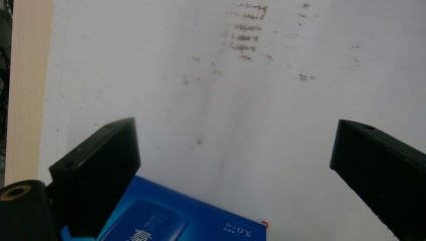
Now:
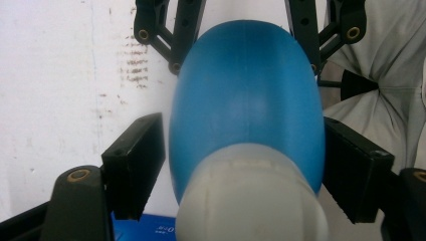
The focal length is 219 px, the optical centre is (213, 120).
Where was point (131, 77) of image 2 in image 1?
[235, 44]
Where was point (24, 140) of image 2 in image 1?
[95, 91]
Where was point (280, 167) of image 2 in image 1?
out of view
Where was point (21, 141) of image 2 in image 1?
[92, 91]
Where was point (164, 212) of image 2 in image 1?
[229, 207]
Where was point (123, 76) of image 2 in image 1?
[225, 41]
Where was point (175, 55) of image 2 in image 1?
moved
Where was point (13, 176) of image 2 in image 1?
[75, 127]
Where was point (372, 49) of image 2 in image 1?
out of view
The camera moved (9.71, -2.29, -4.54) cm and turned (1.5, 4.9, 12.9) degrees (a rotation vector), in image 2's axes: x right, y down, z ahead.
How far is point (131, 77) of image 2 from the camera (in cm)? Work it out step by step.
In image 1: (235, 44)
Lens distortion: small
With the camera's turn undone = (235, 44) rotated by (-1.5, -4.9, -12.9) degrees = (200, 50)
Disparity in x = 200 - 131 = 69 px
Pixels from centre = 200 - 213 = -13 px
Depth = (focal length × move right - pixels from centre × move ahead) / disparity = (219 × 9.71 - (-13) × (-4.54)) / 69 = (2126.49 - 59.02) / 69 = 2067.47 / 69 = 30.0 cm
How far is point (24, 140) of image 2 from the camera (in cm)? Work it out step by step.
In image 1: (95, 91)
Lens distortion: small
With the camera's turn undone = (95, 91) rotated by (-1.5, -4.9, -12.9) degrees = (67, 126)
Disparity in x = 67 - 24 = 43 px
Pixels from centre = 67 - 213 = -146 px
Depth = (focal length × move right - pixels from centre × move ahead) / disparity = (219 × 9.71 - (-146) × (-4.54)) / 43 = (2126.49 - 662.84) / 43 = 1463.65 / 43 = 34.0 cm
